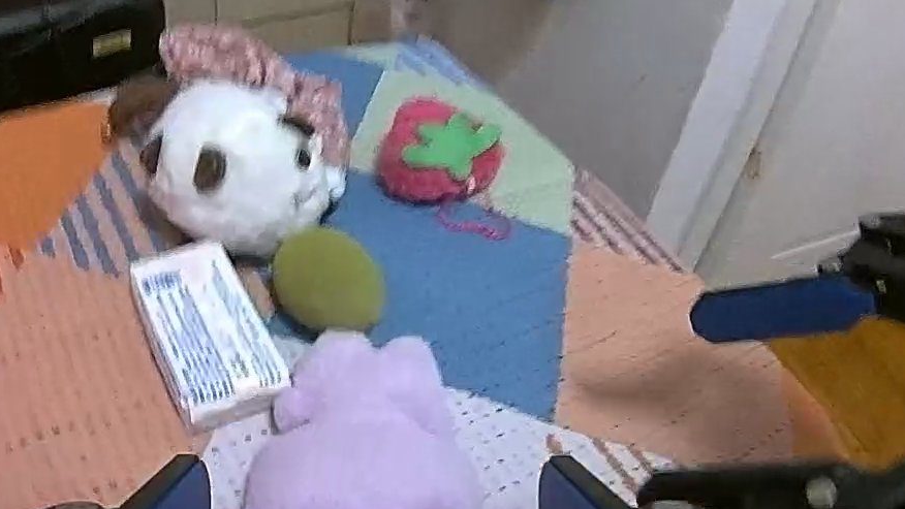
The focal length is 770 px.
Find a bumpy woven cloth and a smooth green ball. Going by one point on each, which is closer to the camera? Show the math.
Bumpy woven cloth: pixel (555, 326), depth: about 34.1 cm
Smooth green ball: pixel (325, 280), depth: about 30.0 cm
Comparison: 30.0 < 34.1
Closer: smooth green ball
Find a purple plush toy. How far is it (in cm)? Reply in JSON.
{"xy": [366, 499], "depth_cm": 22.9}
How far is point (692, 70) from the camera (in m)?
0.80
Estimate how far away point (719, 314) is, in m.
0.22
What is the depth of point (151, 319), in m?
0.29
